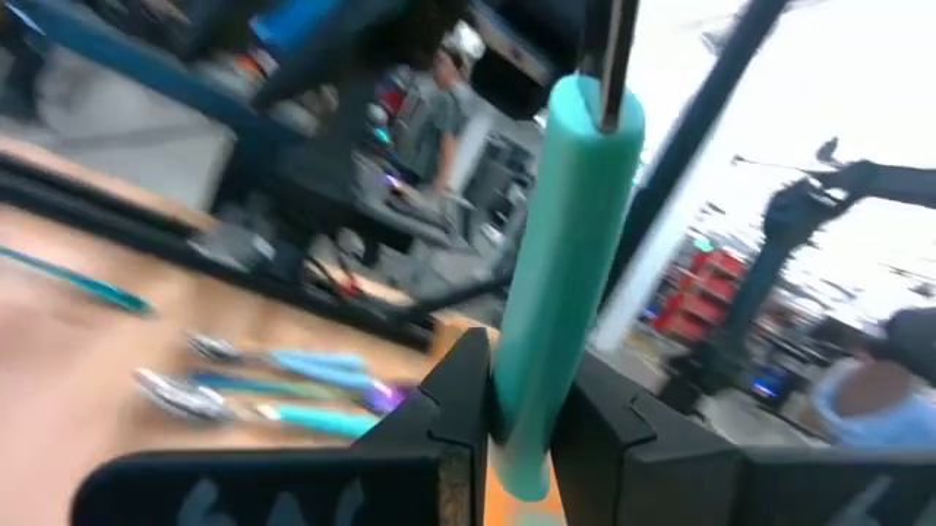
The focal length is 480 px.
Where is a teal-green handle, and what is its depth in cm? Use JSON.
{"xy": [590, 161], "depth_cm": 5.5}
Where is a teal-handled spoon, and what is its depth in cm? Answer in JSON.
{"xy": [114, 297], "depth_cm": 36.6}
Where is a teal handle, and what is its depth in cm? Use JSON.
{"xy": [332, 422], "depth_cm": 35.3}
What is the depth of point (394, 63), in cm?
19.5
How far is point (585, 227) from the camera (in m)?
0.060
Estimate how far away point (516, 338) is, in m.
0.073
